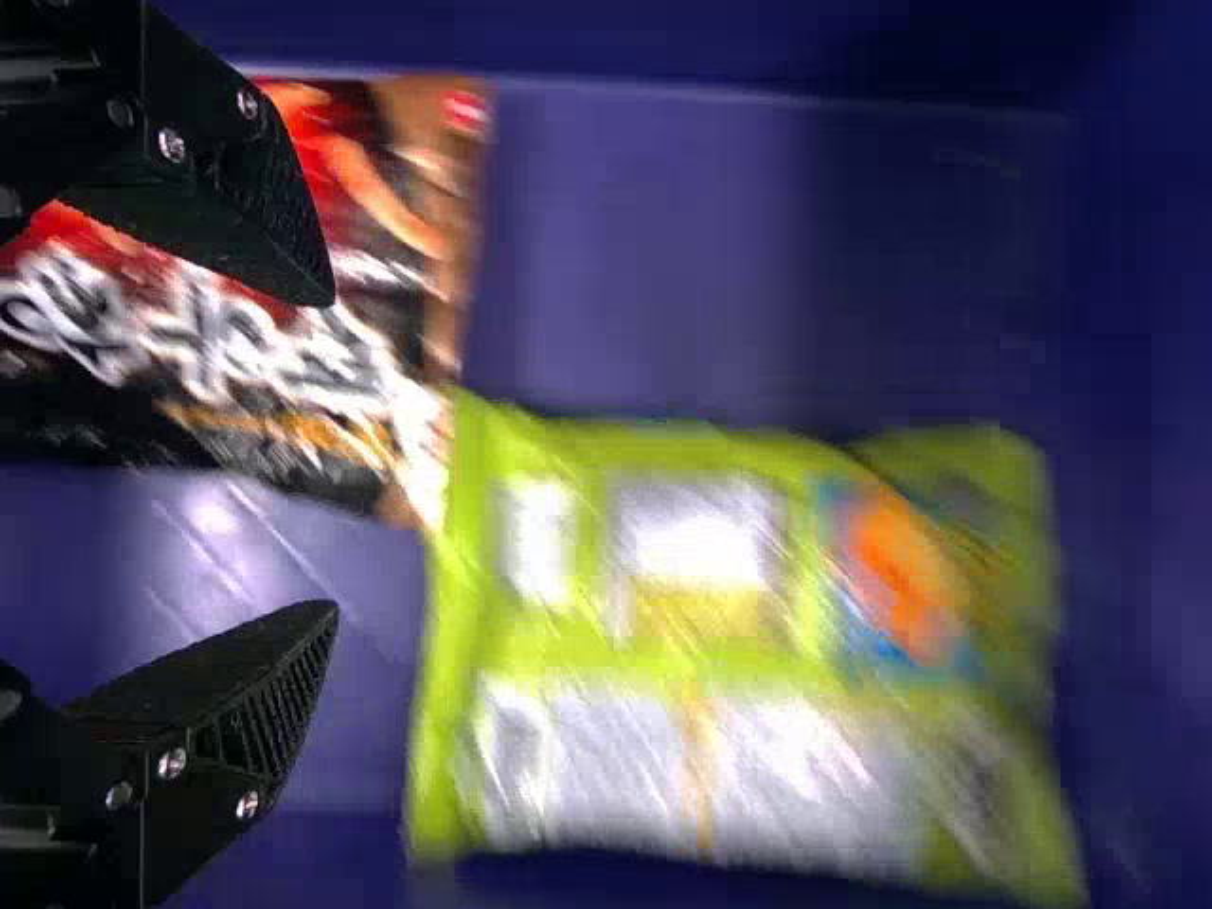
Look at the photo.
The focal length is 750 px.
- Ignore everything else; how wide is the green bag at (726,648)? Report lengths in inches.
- approximately 5.9 in
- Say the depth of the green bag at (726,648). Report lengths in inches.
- approximately 10.1 in
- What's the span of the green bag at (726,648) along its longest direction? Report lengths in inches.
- approximately 9.2 in
